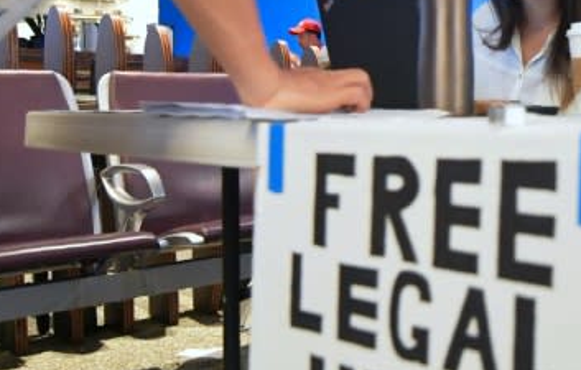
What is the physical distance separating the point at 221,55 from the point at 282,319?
0.33 m

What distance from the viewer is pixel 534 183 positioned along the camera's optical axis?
0.67 meters

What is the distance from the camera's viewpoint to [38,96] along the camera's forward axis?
97.2 inches

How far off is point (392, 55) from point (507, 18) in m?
1.00

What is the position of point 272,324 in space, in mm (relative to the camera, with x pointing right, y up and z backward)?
(-17, -131, -885)

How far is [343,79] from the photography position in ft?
3.73

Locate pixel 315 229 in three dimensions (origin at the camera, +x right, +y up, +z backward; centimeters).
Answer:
(2, -4, -84)

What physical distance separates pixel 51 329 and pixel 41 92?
886 millimetres

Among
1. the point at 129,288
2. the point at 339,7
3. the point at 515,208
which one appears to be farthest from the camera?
the point at 129,288

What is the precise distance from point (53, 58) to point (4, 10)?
166 inches

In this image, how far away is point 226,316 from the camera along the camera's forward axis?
1484 millimetres

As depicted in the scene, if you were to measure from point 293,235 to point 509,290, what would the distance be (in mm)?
240

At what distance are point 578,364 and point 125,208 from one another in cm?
194

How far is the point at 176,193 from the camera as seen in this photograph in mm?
2695

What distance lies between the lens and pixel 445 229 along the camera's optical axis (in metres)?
0.73

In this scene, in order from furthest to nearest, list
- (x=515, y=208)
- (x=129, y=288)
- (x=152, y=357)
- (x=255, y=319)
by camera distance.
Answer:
1. (x=152, y=357)
2. (x=129, y=288)
3. (x=255, y=319)
4. (x=515, y=208)

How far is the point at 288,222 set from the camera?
87 cm

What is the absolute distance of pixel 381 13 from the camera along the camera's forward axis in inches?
60.0

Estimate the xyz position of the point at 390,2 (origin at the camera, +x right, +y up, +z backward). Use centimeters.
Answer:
(16, 29, -150)

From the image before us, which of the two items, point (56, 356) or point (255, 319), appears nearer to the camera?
point (255, 319)

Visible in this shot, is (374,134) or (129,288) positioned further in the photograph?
(129,288)

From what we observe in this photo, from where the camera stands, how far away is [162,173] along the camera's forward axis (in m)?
2.69
